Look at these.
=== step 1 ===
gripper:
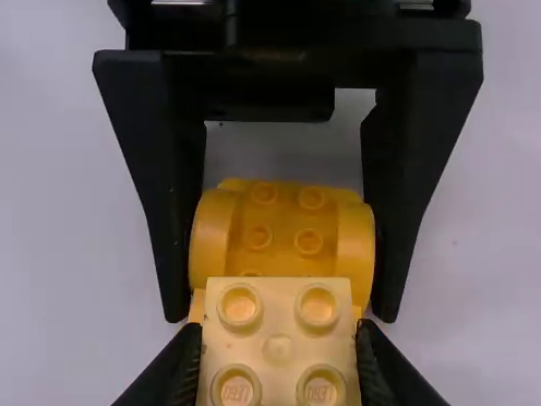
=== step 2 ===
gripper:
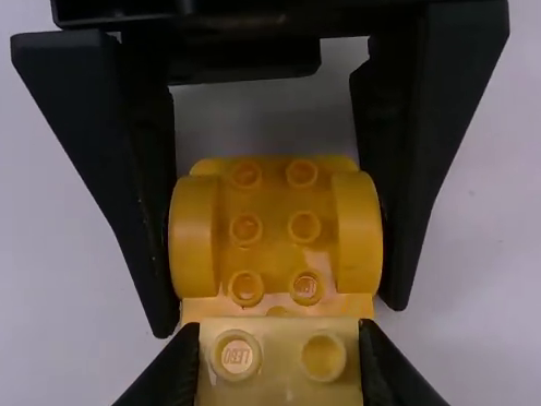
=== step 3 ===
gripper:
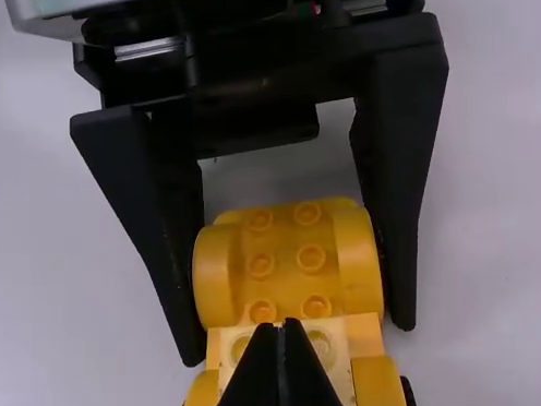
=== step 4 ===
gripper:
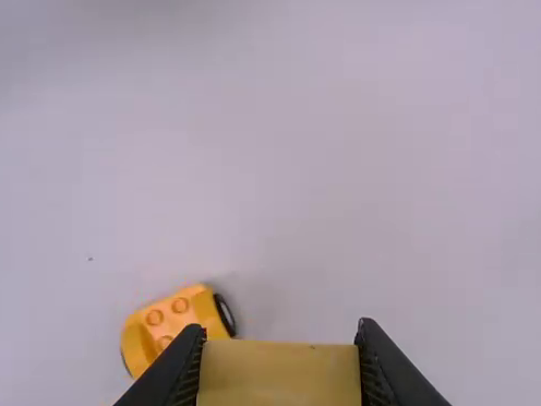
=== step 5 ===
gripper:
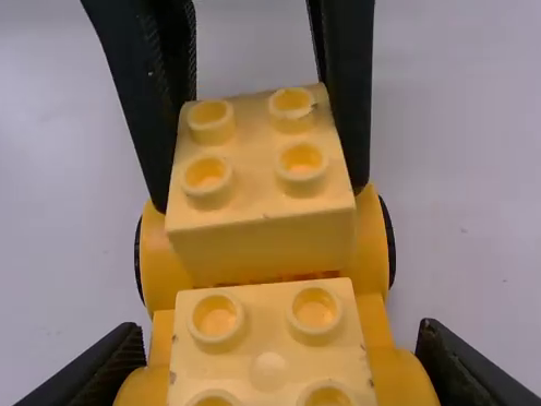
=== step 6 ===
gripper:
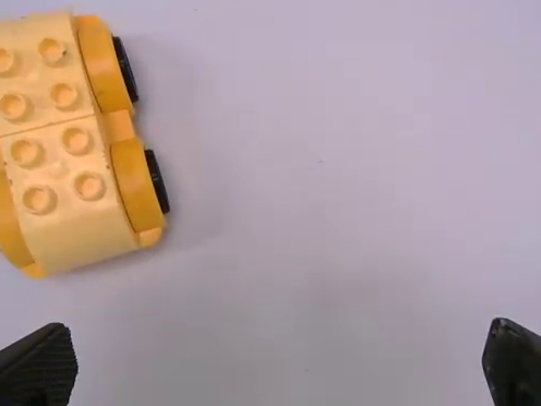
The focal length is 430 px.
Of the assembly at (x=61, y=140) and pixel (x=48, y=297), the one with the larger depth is pixel (x=48, y=297).
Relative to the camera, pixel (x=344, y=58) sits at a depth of 204 mm.
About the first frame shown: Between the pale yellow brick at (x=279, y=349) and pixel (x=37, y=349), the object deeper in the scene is pixel (x=37, y=349).
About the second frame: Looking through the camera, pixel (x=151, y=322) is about 114 mm away.
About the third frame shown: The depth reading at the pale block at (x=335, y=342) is 104 mm.
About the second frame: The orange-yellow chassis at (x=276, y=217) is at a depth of 110 mm.
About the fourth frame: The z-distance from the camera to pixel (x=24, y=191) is 272 mm.
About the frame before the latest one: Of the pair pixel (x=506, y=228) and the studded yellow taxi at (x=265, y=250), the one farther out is pixel (x=506, y=228).
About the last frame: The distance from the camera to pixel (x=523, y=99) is 219 mm.
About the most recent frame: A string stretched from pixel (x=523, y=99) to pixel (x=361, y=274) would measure 128 mm.
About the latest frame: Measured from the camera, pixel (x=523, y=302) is 206 mm away.
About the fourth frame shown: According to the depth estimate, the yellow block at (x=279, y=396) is 83 mm from the camera.
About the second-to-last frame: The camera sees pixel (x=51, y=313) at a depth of 124 mm.
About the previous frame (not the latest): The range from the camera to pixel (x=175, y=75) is 103 mm.
